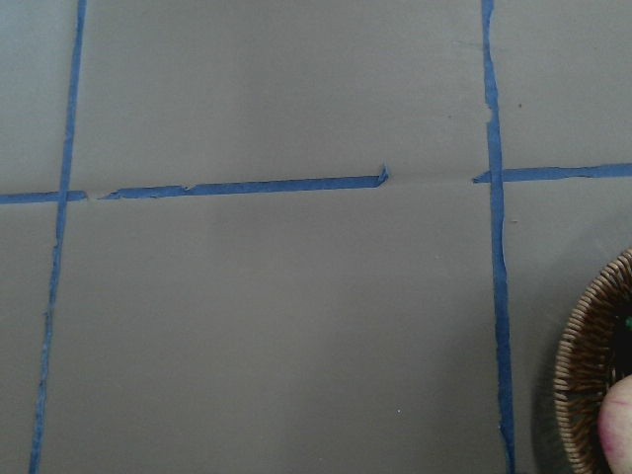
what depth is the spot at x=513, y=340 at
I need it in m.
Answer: From the lens, the spot at x=513, y=340 is about 0.343 m away.
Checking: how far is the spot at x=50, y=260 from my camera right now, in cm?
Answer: The spot at x=50, y=260 lies at roughly 43.5 cm from the camera.
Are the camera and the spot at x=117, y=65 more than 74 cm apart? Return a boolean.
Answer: False
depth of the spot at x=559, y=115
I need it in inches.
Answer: In this image, the depth of the spot at x=559, y=115 is roughly 14.3 in.
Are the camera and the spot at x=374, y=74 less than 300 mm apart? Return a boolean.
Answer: False
